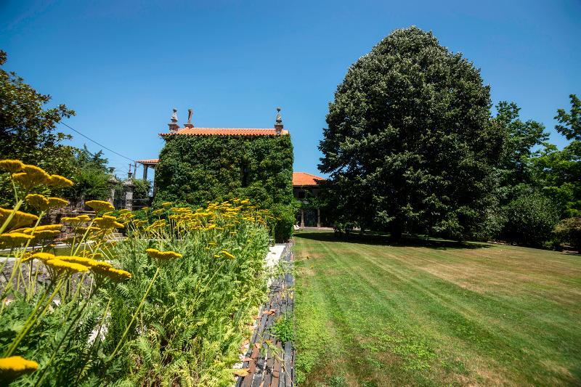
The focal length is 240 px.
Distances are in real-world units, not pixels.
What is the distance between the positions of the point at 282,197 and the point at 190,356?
13.7 metres

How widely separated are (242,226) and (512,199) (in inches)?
1115

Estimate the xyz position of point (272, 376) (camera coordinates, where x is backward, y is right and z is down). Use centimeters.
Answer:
(-254, -19, 194)

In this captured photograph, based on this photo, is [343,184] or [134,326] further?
[343,184]

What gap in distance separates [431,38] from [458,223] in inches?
498

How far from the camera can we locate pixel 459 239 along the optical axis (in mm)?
16188

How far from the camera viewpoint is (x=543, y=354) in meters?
3.19

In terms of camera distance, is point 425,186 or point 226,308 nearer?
point 226,308

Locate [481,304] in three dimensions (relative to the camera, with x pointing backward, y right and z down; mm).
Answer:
(-4895, 3921, 2277)

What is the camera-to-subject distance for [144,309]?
92.1 inches

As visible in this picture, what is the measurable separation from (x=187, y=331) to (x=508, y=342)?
14.4 ft

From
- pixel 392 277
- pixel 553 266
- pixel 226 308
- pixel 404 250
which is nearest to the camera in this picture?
pixel 226 308

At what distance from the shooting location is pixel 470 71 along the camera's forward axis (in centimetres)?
1566

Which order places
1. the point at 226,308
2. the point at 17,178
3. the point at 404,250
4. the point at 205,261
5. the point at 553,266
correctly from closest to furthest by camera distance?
the point at 17,178 < the point at 226,308 < the point at 205,261 < the point at 553,266 < the point at 404,250

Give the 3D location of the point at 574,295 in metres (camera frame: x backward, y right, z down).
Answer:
(-5.70, 6.77, 2.43)

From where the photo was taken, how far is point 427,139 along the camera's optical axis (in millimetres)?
14023

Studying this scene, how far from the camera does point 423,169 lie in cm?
1402

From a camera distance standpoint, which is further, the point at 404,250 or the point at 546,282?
the point at 404,250

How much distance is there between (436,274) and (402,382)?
591 centimetres

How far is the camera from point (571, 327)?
3975mm

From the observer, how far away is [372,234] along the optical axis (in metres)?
23.5

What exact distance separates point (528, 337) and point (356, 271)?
415cm

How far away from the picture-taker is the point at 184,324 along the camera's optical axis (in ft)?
7.68
